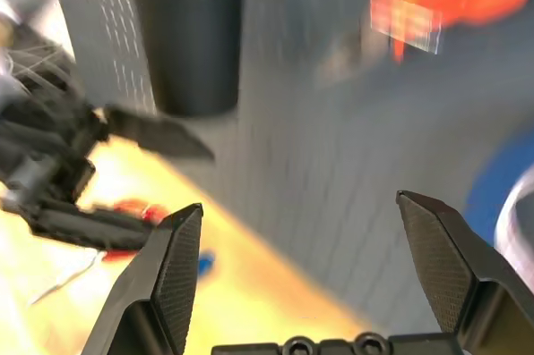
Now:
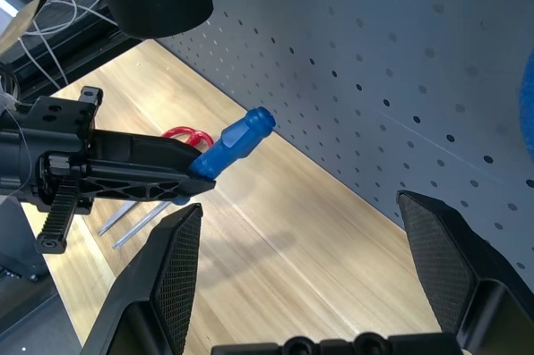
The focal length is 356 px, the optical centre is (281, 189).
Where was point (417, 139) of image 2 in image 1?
[364, 233]
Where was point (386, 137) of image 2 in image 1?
[338, 229]
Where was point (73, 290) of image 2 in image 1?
out of view
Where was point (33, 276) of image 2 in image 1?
out of view
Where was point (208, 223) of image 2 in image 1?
hidden
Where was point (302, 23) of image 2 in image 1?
[280, 130]
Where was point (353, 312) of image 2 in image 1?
out of view
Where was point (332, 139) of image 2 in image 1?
[286, 227]
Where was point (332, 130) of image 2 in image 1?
[288, 218]
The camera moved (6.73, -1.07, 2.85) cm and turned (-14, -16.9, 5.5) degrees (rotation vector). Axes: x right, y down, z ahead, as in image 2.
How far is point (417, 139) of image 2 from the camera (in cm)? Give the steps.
Same point in image 1: (364, 233)
Lens distortion: small
Corrected for the turn = (364, 233) rotated by (14, 16.9, -5.5) degrees = (488, 130)
Shift in x = 488 - 417 = 71 px
Pixels from centre = 488 - 281 = 207 px
Depth = (focal length × move right - pixels from centre × move ahead) / shift = (356 × 6.73 - 207 × 2.85) / 71 = (2395.88 - 589.95) / 71 = 1805.93 / 71 = 25.4 cm
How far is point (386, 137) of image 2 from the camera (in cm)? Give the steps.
Same point in image 1: (338, 229)
Lens distortion: small
Corrected for the turn = (338, 229) rotated by (14, 16.9, -5.5) degrees = (455, 129)
Shift in x = 455 - 386 = 69 px
Pixels from centre = 455 - 281 = 174 px
Depth = (focal length × move right - pixels from centre × move ahead) / shift = (356 × 6.73 - 174 × 2.85) / 69 = (2395.88 - 495.9) / 69 = 1899.98 / 69 = 27.5 cm
